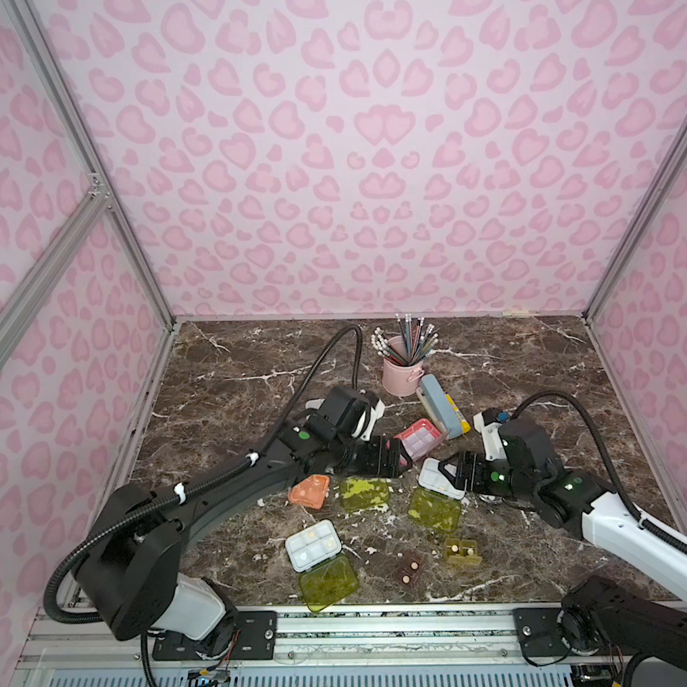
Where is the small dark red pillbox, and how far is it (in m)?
(411, 567), 0.817 m
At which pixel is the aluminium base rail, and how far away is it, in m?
(461, 636), 0.764 m
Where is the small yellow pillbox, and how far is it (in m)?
(463, 553), 0.824 m
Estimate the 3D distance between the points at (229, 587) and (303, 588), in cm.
13.5
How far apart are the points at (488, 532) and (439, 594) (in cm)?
15.2
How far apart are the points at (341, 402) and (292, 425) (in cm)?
7.8
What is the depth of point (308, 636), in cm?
76.2
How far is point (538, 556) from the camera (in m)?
0.834
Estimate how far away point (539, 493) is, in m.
0.632
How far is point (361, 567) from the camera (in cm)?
82.5
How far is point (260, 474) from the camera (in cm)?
53.4
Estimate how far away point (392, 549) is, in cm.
84.4
